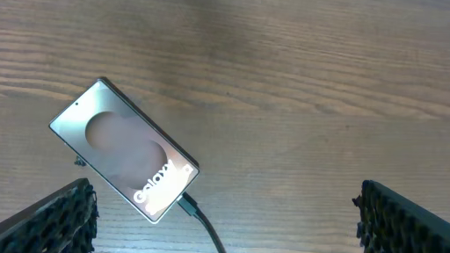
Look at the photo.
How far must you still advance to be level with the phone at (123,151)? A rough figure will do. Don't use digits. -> eight inches
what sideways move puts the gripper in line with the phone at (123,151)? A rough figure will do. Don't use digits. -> five inches to the left
